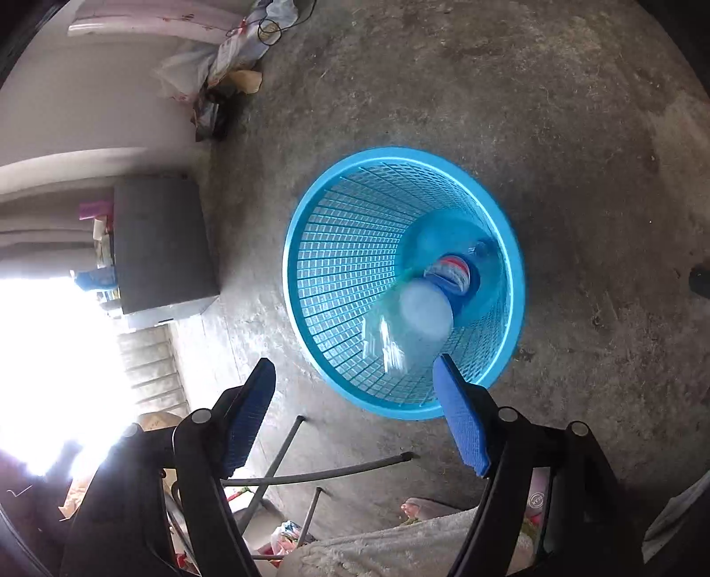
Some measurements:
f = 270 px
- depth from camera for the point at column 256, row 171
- Roughly 67.8 centimeters.
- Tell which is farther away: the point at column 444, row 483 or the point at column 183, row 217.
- The point at column 183, row 217.
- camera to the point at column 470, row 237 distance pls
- Roughly 32.8 centimeters.
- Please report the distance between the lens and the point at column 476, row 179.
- Roughly 33.2 centimeters.
